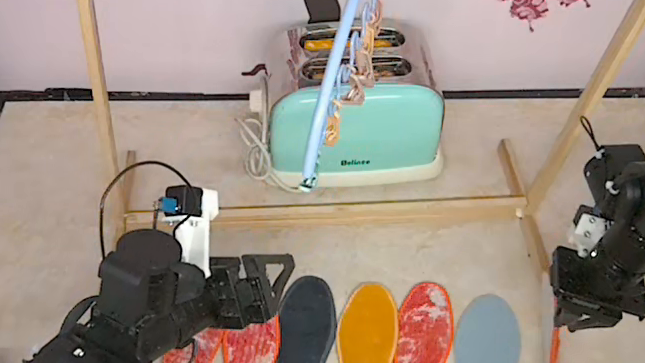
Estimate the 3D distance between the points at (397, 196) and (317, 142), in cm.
48.5
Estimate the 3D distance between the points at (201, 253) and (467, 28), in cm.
68.6
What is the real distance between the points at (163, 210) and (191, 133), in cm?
51.8
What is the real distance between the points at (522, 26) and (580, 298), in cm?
55.4
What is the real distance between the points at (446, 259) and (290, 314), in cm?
24.1
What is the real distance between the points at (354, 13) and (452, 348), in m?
0.500
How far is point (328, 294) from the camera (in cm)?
99.6
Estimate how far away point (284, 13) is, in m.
1.090
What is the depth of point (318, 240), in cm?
106.5
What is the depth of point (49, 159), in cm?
118.5
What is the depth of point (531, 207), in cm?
105.5
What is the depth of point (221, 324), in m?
0.720
